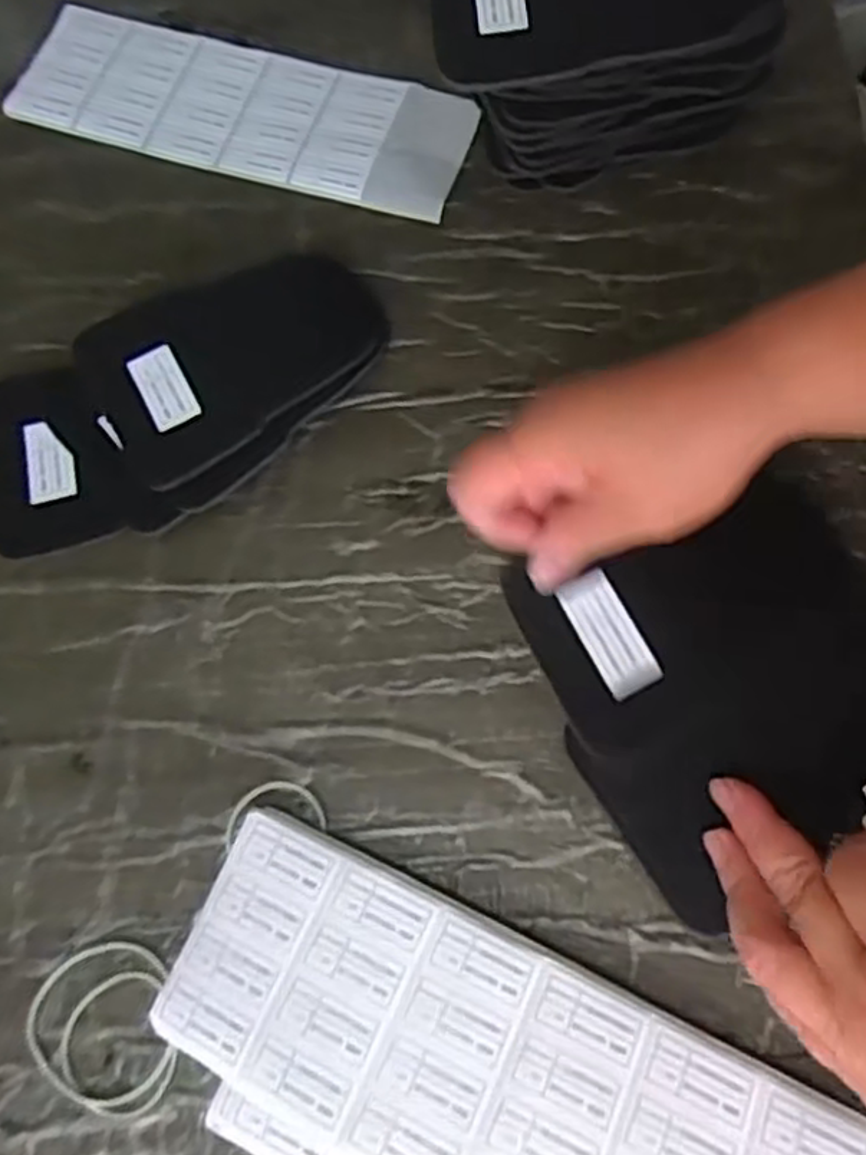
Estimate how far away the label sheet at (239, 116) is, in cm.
51.2
